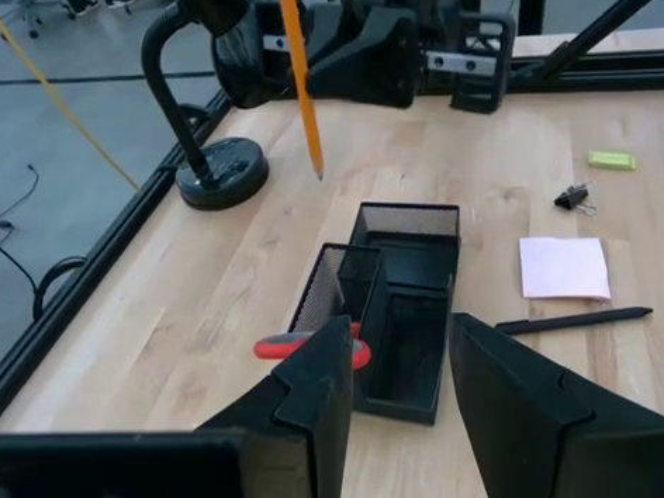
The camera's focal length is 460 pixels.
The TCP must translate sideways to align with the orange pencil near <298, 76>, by 4.0 cm to the left.
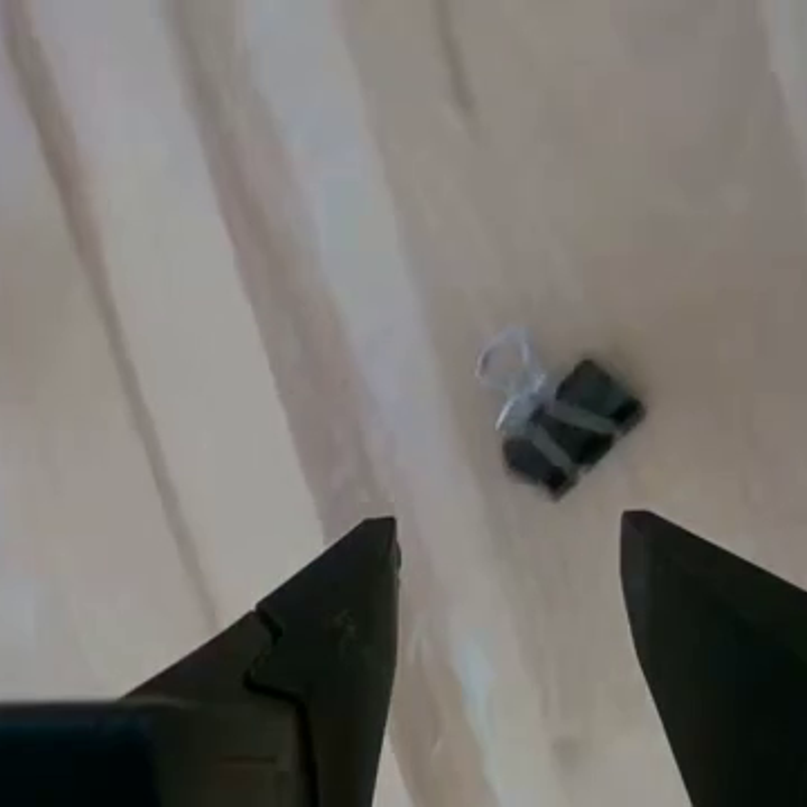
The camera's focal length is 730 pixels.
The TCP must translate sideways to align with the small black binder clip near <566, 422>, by 2.1 cm to the right.
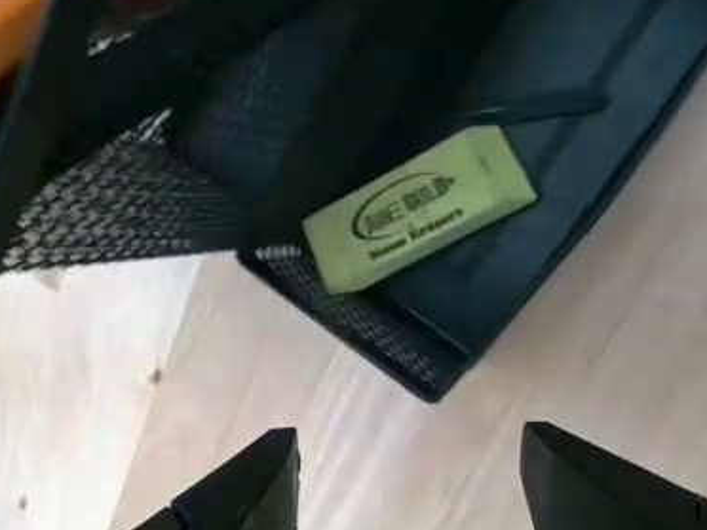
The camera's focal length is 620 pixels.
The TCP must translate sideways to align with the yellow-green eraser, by 0.6 cm to the right.
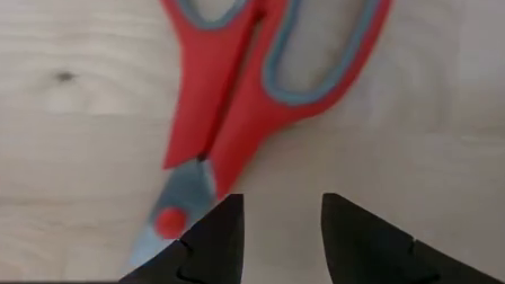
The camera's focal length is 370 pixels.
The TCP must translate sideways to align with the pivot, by 3.6 cm to the left.
